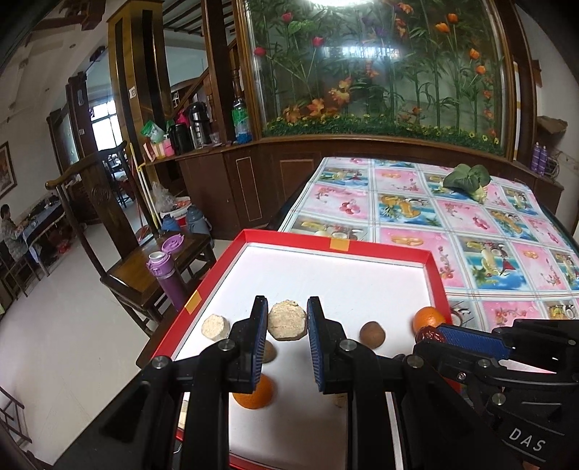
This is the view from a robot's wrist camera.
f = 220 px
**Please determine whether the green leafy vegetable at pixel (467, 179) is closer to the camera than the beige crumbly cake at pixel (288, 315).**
no

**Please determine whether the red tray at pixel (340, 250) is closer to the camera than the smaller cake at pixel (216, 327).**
no

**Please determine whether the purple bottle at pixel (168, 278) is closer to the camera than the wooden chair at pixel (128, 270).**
yes

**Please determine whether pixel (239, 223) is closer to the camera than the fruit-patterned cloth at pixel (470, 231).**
no

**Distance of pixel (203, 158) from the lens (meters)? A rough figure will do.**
The camera sees pixel (203, 158) at a depth of 1.37 meters.

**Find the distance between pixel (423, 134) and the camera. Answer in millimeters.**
The depth of pixel (423, 134) is 1064 millimeters.

